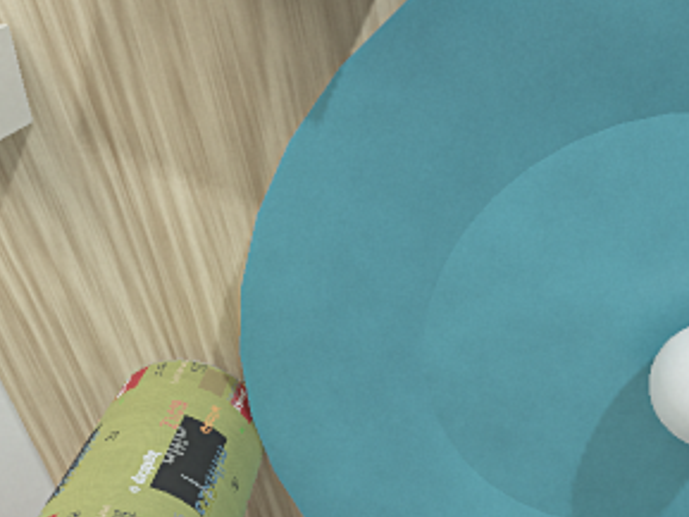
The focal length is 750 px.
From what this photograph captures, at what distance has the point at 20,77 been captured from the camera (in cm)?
22.3

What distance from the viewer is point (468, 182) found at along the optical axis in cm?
21.5

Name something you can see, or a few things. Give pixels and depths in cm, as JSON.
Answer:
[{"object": "plate", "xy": [671, 194], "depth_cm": 21.3}]

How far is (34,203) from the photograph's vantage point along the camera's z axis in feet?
0.789

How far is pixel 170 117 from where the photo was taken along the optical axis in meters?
0.225

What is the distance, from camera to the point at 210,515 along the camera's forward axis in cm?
20.2

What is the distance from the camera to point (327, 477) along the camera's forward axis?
0.254 m
